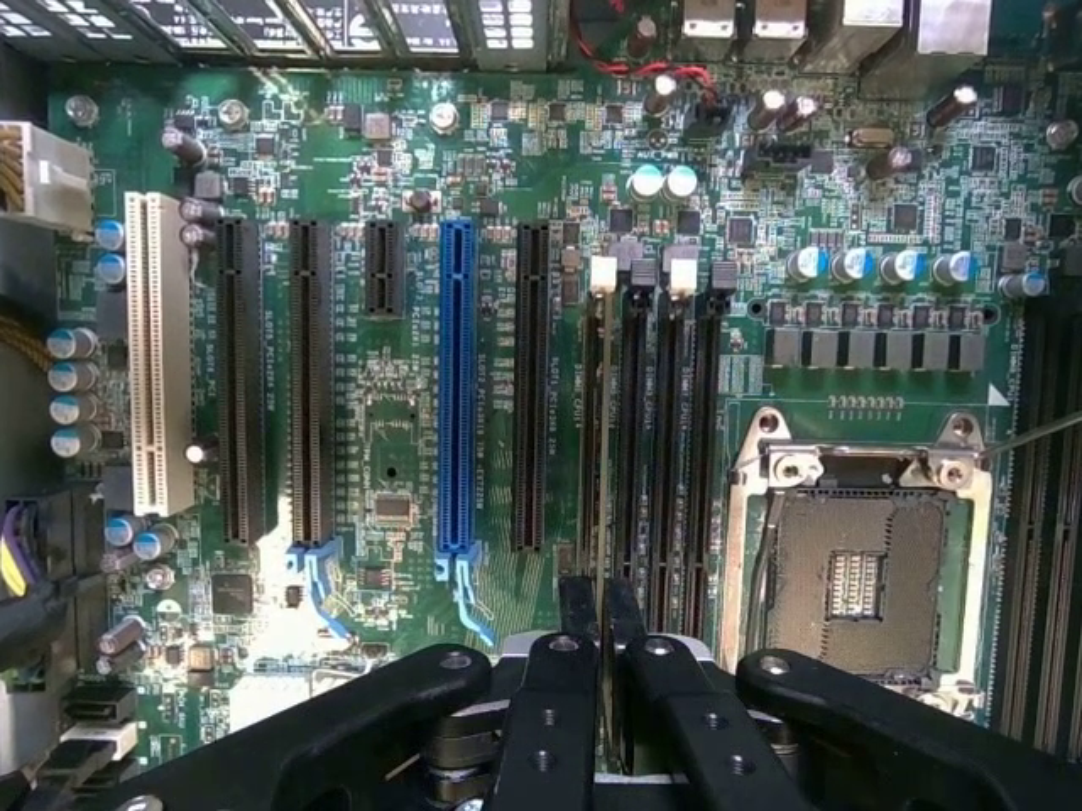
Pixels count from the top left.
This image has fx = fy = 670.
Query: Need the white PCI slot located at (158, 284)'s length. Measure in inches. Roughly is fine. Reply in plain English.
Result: Approximately 3 inches.
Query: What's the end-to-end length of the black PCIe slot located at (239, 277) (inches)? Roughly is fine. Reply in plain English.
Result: I'd guess 3 inches.
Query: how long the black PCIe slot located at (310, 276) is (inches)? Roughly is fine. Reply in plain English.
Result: About 3 inches.
